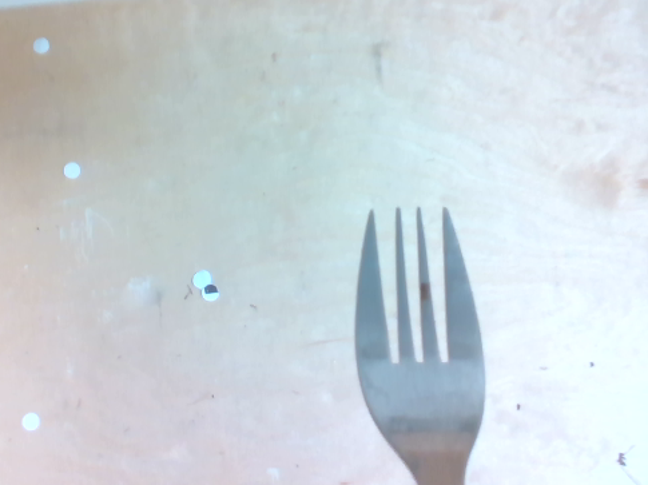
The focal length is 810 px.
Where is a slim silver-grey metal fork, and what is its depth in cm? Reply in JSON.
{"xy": [422, 378], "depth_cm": 38.0}
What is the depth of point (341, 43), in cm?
39.8
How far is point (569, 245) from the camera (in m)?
0.38
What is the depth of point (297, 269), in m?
0.39
